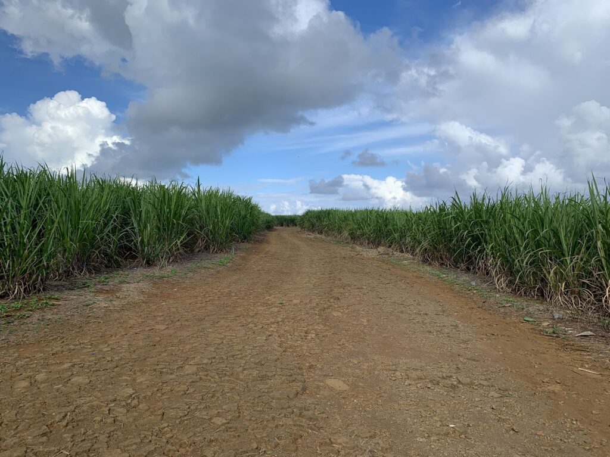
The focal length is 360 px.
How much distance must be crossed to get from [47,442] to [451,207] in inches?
300

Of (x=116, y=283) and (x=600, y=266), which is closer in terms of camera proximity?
(x=600, y=266)

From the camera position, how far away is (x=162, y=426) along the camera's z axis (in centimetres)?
184

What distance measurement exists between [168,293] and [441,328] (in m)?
3.50

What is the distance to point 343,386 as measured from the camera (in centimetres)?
236

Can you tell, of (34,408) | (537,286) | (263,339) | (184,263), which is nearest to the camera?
(34,408)

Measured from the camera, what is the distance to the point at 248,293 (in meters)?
4.96

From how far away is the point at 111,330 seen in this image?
3275 millimetres

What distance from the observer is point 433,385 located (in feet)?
7.98

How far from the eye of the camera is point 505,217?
19.4 feet

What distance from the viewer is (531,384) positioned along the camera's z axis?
2.54 metres

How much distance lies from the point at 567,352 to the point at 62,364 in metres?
4.09

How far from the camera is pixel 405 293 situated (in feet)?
17.3

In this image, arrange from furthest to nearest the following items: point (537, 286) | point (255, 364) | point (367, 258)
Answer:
1. point (367, 258)
2. point (537, 286)
3. point (255, 364)

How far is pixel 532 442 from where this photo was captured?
1864 millimetres

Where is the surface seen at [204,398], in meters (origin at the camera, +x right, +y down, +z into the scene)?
(-0.59, 1.00, 2.12)

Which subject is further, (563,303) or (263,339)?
(563,303)

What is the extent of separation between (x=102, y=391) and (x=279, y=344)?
1.34 meters

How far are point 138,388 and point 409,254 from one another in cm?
862

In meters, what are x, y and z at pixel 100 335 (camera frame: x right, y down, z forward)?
(-1.78, 0.94, 3.14)

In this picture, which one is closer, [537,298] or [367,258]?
[537,298]

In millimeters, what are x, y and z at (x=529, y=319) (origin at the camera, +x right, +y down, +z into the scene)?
(2587, 1044, 4141)

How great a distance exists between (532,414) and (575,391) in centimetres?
60
